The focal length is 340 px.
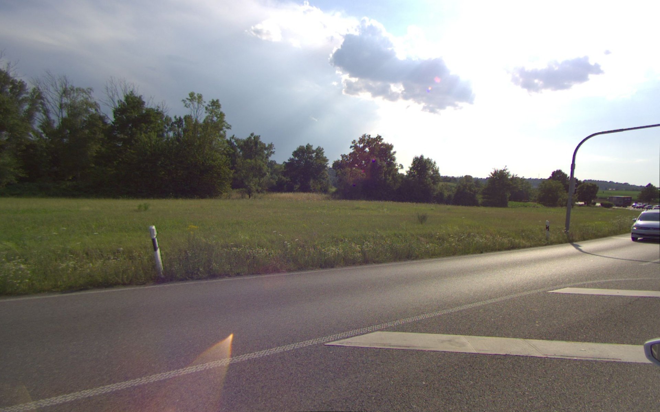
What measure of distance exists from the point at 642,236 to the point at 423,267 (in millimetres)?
18357

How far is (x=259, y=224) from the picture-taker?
40.9ft

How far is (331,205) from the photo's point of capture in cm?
2247

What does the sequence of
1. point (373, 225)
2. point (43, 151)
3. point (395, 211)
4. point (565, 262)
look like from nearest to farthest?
point (565, 262) < point (373, 225) < point (395, 211) < point (43, 151)

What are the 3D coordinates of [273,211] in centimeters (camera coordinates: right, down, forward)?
(-288, 15, 1650)

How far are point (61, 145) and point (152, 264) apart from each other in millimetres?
44969

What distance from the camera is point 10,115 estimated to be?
130ft

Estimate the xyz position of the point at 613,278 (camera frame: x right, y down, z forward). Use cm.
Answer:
(628, 151, 757)

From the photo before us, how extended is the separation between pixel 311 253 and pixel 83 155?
4367 centimetres

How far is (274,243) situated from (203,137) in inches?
1593

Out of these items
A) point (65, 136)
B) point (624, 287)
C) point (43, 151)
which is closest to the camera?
point (624, 287)

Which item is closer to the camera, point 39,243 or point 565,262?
point 39,243

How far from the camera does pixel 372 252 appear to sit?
1003 centimetres

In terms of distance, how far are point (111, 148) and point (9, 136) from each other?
968 cm

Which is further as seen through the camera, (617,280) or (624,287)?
(617,280)

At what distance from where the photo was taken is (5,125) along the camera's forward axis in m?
37.0

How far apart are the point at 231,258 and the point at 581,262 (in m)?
9.73

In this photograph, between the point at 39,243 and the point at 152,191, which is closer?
the point at 39,243

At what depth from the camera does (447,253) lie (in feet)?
36.3

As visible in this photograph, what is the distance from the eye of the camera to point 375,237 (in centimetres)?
1155

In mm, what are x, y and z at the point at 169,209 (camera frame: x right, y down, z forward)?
(-7204, 53, 14985)

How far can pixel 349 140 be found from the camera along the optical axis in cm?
7886

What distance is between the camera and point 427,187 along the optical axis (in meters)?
67.9
